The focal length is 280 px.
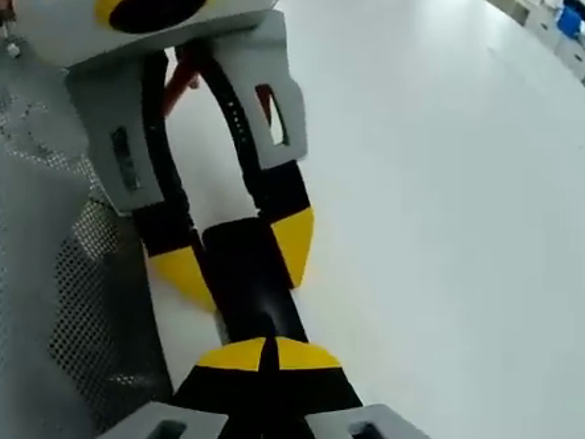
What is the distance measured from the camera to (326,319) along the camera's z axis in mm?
149

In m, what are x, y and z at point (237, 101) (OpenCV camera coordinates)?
(-0.020, -0.043, 0.095)

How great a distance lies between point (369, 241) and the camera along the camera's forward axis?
0.563 feet

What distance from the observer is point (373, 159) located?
0.201 metres

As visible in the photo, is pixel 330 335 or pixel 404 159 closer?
pixel 330 335

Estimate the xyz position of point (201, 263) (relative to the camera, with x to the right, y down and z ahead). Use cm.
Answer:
(-4.1, 2.1, 12.3)

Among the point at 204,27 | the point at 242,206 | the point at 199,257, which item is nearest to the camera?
the point at 204,27

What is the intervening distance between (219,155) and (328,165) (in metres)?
0.080

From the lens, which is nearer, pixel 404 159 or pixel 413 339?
pixel 413 339

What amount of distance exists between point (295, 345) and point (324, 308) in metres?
0.056

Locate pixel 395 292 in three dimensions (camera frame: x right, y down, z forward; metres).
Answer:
(0.062, 0.045, 0.158)

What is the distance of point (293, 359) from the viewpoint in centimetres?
8.7

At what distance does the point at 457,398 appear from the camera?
0.127 metres

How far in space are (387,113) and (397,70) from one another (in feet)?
0.275

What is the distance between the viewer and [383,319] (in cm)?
15.0

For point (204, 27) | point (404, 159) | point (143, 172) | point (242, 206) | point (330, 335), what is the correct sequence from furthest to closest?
1. point (404, 159)
2. point (242, 206)
3. point (330, 335)
4. point (143, 172)
5. point (204, 27)

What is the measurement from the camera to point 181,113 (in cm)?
21.4

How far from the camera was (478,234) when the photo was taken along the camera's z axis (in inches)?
7.01

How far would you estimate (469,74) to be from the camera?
0.282m

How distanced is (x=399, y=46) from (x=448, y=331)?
0.326 m

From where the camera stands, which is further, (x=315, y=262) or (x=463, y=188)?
(x=463, y=188)

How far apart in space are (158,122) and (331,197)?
0.392 feet

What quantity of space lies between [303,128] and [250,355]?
87 millimetres
